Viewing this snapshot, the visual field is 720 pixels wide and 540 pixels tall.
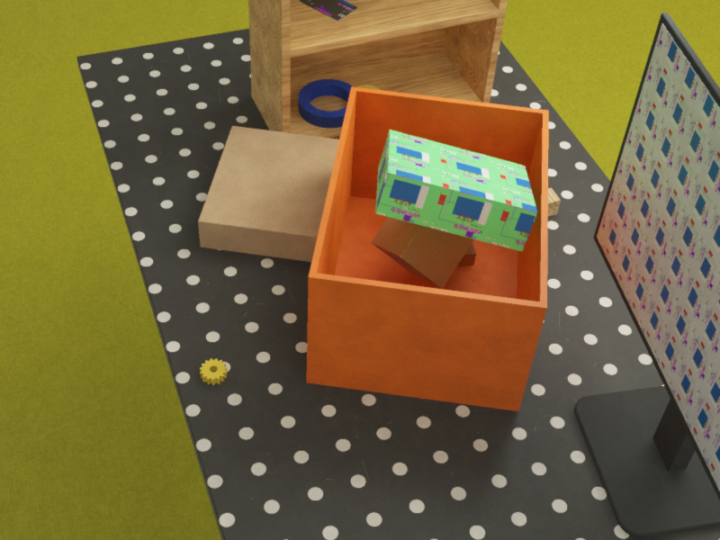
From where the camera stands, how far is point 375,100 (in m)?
1.57

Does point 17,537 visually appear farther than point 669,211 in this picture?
Yes

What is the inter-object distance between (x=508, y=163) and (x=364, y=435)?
43.7 cm

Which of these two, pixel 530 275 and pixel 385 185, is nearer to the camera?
pixel 385 185

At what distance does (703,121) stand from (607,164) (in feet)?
6.23

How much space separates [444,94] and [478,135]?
333 mm

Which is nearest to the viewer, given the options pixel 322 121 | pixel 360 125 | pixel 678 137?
pixel 678 137

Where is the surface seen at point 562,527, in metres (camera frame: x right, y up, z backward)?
(0.260, -0.330, -1.317)

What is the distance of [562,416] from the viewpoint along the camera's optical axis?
1.44 metres

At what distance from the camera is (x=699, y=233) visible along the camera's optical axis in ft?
3.93

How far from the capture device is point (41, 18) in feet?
11.13

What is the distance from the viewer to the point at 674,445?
1.34m

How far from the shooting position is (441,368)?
1392 mm

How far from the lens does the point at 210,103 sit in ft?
6.14

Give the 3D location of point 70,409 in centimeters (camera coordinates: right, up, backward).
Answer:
(-65.9, -31.9, -234.5)

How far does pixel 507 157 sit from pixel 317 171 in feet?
1.01

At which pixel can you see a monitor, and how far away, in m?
[665, 300], 1.303 m

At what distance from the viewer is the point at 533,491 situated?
1.35m
